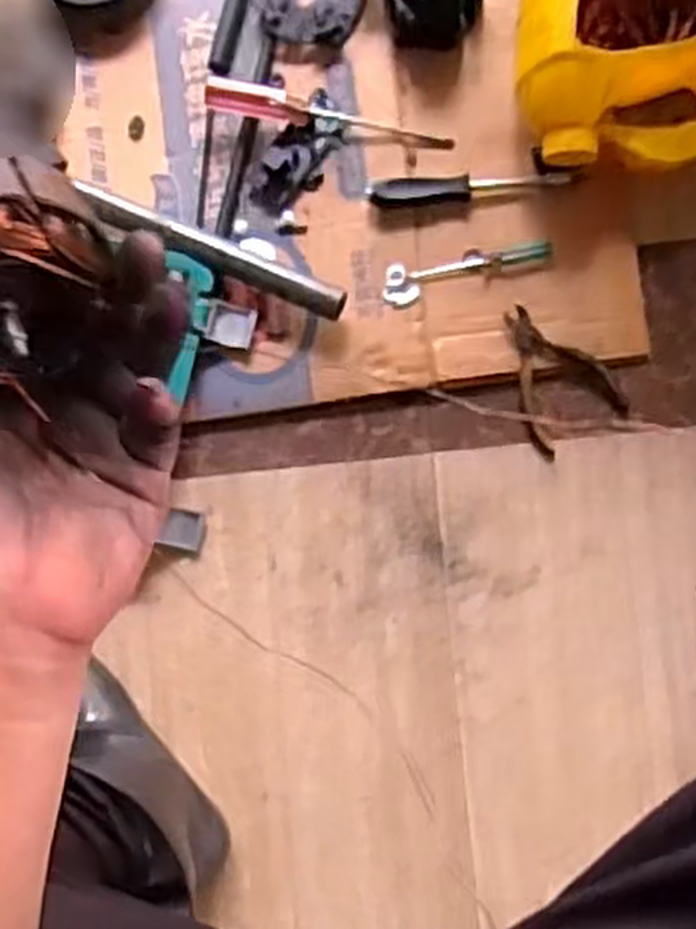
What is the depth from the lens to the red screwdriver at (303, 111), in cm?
80.4
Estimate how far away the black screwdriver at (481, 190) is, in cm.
79.0
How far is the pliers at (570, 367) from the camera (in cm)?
79.5
